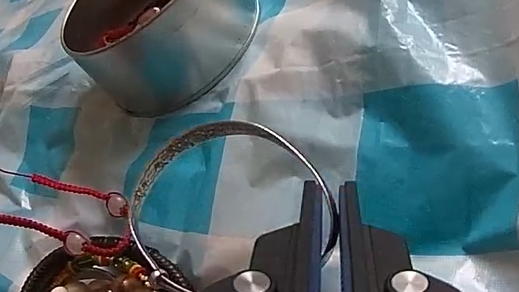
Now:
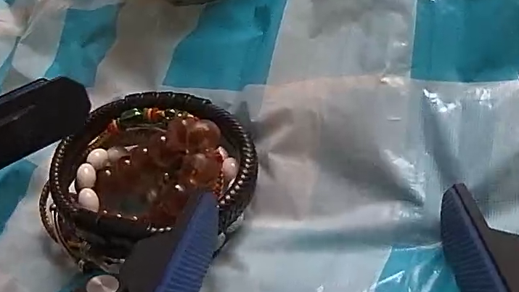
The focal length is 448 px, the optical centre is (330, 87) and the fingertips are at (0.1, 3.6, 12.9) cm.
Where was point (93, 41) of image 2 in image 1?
[56, 145]
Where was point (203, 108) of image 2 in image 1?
[148, 259]
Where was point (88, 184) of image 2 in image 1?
out of view
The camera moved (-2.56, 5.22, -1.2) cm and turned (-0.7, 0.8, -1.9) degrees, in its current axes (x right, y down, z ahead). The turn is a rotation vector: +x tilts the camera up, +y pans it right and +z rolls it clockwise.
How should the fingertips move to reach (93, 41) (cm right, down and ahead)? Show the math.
Same point in image 1: (56, 145)
Lens distortion: too large to triangulate
Estimated depth: about 23.4 cm
Right of the camera: about -13.9 cm
Down from the camera: about -2.7 cm
Offset = (right, down, depth) - fingertips = (-13.9, -2.7, 23.4) - (0.1, 3.6, 12.9) = (-14.0, -6.3, 10.5) cm
Between the fingers? no
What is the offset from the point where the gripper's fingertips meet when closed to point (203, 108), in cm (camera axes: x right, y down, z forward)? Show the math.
Same point in image 1: (148, 259)
Lens distortion: too large to triangulate
Estimated depth: about 16.2 cm
Right of the camera = (x - centre x) * depth / focal length = (203 - 330) * 16.2 / 448 = -4.6 cm
Down from the camera = (y - centre y) * depth / focal length = (108 - 87) * 16.2 / 448 = 0.8 cm
Offset = (right, down, depth) - fingertips = (-4.6, 0.8, 16.2) - (0.1, 3.6, 12.9) = (-4.7, -2.8, 3.3) cm
Between the fingers? no
